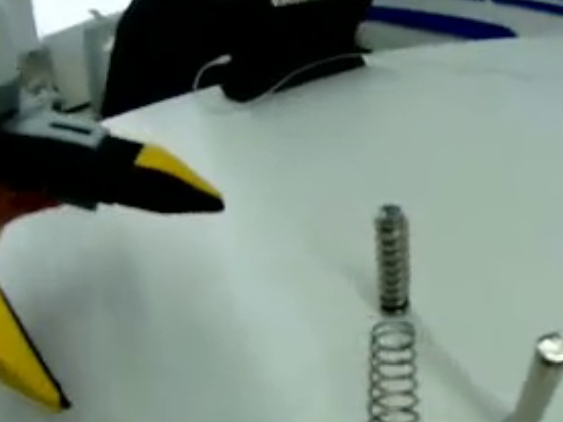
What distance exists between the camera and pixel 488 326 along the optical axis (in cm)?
18.3

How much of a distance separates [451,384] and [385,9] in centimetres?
396.2

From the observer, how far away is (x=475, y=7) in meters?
2.498

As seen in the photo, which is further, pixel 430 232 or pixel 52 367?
pixel 430 232

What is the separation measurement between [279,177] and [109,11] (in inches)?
173.16

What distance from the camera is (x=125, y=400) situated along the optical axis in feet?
0.611

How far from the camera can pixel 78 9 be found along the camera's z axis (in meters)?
3.696

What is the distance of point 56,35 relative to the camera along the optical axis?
3.731m

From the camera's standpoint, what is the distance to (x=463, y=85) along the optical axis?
0.513 metres

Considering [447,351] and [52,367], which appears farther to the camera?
[52,367]

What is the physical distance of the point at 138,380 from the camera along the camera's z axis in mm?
197

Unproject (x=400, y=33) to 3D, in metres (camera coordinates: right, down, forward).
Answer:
(0.973, -1.584, 3.476)

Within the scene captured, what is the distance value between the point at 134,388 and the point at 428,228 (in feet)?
0.646

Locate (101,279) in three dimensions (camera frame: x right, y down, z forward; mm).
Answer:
(-126, 44, 274)

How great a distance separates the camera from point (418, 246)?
24.6 centimetres

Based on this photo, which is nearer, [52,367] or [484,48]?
[52,367]

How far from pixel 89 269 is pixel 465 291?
249 mm

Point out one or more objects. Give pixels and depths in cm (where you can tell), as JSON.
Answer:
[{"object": "seated person", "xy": [195, 13], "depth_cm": 89.3}, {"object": "loose spring", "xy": [390, 377]}]
